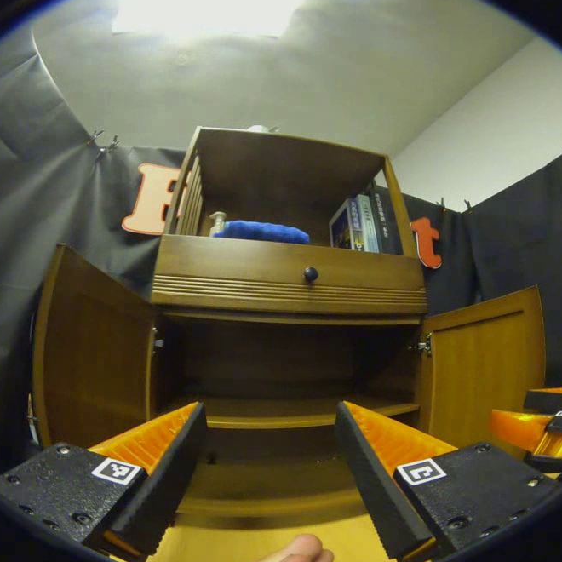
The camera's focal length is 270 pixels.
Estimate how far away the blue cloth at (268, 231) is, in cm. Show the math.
True span ≈ 16.7 cm
Edges: (224, 228), (308, 235)
Span in pixels = sqrt((308 - 224)^2 + (235 - 228)^2) = 84 px
Distance from the camera = focal length * true span / span in pixels = 270 * 16.7 / 84 = 53.7 cm
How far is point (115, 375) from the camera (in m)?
0.265
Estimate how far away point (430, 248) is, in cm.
99.0
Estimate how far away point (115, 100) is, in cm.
105.2
